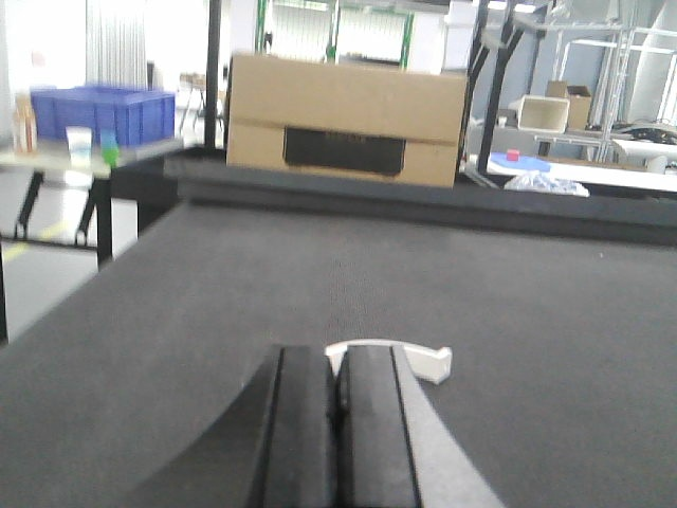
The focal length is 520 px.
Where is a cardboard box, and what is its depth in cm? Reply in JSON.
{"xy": [384, 124], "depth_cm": 103.1}
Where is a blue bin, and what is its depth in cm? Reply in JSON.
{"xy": [140, 115], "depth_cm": 167.0}
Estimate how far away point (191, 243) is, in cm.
82.1
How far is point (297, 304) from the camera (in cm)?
63.4
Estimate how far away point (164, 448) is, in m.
0.378
